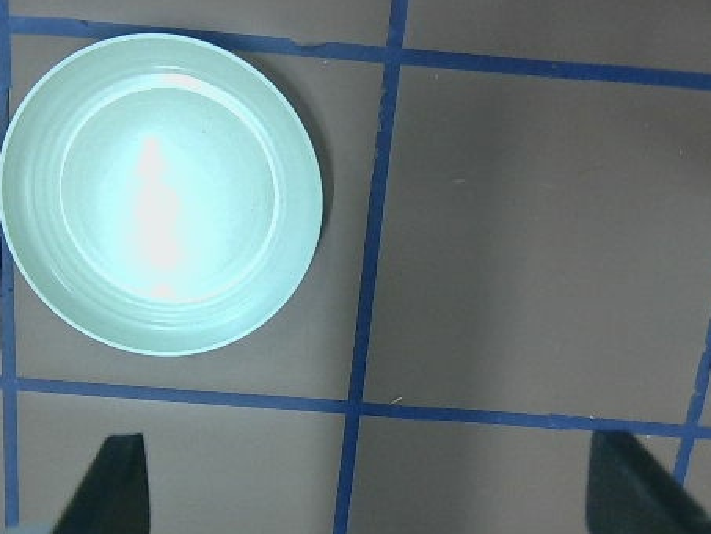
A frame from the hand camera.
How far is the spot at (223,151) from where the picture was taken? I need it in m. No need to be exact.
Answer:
about 0.45 m
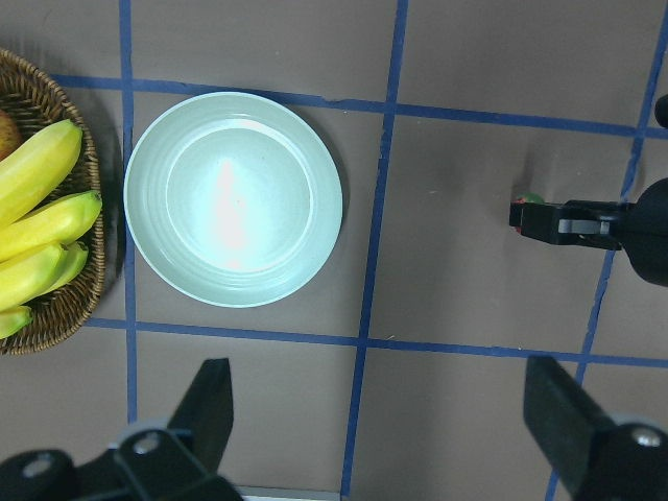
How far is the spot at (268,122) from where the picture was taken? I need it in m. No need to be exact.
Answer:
about 0.44 m
